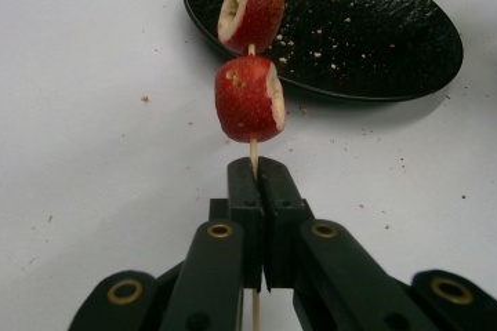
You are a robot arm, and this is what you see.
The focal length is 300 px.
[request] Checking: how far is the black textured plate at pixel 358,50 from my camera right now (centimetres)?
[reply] 21.7 centimetres
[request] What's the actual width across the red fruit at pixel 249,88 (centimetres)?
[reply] 2.1 centimetres
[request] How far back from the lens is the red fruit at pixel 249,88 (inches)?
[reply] 3.5 inches
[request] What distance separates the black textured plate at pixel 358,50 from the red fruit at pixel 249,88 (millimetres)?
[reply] 168 millimetres
